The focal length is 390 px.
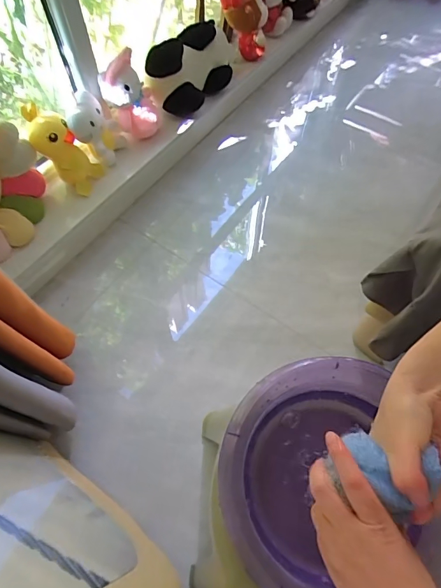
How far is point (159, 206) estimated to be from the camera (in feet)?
4.83

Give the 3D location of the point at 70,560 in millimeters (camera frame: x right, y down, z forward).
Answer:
(-206, 365, 537)

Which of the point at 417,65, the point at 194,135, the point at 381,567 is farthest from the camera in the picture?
the point at 417,65

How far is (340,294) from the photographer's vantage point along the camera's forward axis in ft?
3.77

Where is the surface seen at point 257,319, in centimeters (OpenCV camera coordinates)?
(10.4, 7.3, 111.4)

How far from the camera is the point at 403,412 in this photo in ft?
1.06

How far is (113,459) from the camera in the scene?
92.5cm

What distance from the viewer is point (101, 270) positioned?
1.27 metres

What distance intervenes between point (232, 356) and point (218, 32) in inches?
40.61

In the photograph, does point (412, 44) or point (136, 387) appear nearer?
point (136, 387)

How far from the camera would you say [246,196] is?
282.1 cm

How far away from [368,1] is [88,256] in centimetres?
187.3

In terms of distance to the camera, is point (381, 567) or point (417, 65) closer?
point (381, 567)

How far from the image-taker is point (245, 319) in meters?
1.11

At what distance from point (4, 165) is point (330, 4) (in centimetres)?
159.5

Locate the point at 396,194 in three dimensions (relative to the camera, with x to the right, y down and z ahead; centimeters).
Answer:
(57.8, -32.5, 128.3)

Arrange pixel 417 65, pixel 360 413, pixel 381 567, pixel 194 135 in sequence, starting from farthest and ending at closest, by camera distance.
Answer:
1. pixel 417 65
2. pixel 194 135
3. pixel 360 413
4. pixel 381 567

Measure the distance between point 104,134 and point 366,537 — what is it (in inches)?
46.52

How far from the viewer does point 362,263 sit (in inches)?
46.98

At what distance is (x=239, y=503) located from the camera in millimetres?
396

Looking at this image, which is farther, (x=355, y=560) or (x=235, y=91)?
(x=235, y=91)

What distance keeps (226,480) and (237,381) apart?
636 mm

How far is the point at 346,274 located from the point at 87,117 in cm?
85.6
